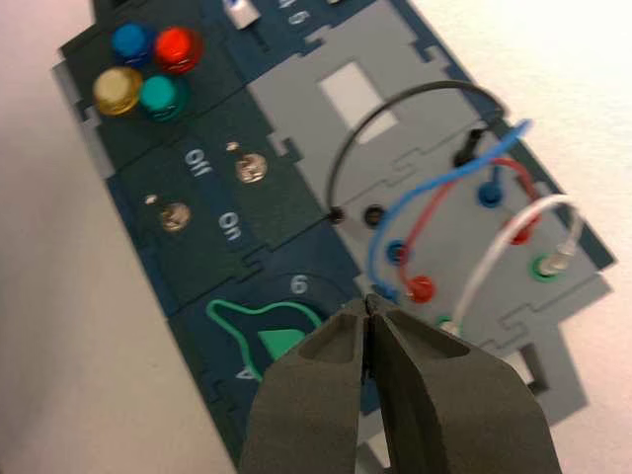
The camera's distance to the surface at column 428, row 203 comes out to twenty-two centimetres.
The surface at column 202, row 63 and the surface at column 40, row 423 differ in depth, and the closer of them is the surface at column 202, row 63.
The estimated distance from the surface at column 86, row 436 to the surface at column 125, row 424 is four centimetres.
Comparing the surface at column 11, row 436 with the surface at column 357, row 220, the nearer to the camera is the surface at column 357, row 220.
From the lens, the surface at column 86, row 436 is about thirty-four centimetres away.
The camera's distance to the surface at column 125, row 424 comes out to thirty-three centimetres.
